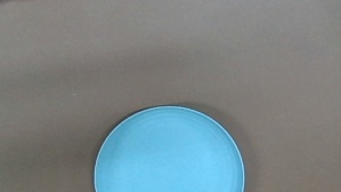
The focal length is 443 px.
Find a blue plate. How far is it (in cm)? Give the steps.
Location: (170, 178)
Edges: (94, 178), (244, 178)
Size in the image = 244 − 94 = 150 px
Actual size ≈ 20.2 cm
Depth = focal length × actual size ÷ size in the image = 443 × 20.2 ÷ 150 = 59.7 cm
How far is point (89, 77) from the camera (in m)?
0.586
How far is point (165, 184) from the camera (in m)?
0.604
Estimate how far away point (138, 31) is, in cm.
57.9
